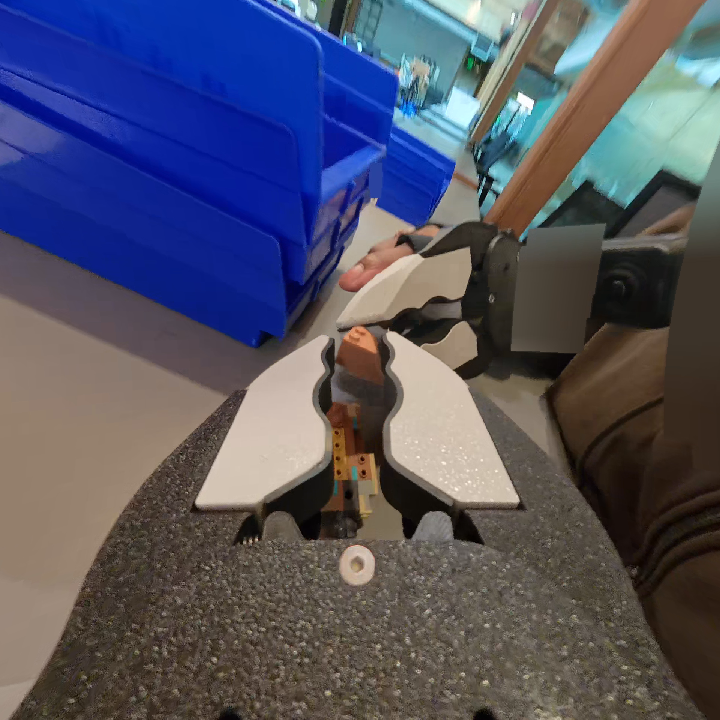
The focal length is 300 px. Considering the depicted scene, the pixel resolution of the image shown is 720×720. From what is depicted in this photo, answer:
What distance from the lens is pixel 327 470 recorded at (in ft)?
0.235

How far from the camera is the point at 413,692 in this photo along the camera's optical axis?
0.038 metres

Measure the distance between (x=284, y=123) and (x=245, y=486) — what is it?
0.143 m

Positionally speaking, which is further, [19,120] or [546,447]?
[546,447]

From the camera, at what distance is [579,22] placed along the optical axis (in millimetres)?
4256

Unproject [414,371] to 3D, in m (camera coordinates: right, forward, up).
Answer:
(0.018, 0.102, -0.004)

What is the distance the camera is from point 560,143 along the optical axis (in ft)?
4.185

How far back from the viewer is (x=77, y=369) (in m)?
0.177

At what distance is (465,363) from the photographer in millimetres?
188

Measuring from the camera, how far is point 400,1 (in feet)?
15.553

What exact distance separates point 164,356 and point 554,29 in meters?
6.989

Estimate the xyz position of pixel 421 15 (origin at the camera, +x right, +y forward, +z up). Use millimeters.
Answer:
(975, 4775, 5451)

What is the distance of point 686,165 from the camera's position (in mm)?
2786

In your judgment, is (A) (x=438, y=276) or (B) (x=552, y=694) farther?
(A) (x=438, y=276)

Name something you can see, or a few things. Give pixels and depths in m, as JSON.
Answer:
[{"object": "grey table", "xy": [78, 409], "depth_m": 0.164}, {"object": "brown wooden post", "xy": [584, 105], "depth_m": 1.190}, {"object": "brick build", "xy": [352, 448], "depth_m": 0.191}]

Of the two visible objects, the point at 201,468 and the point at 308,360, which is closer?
the point at 201,468

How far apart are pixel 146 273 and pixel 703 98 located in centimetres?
508.6

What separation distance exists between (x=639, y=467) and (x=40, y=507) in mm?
352
